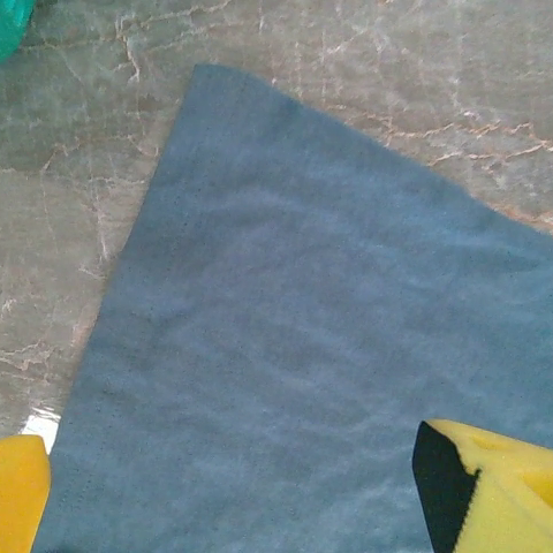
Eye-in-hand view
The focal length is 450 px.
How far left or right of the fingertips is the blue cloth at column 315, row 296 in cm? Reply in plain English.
I'd say 3.3 cm right.
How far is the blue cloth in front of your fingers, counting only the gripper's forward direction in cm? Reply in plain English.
About 8.8 cm along the axis.
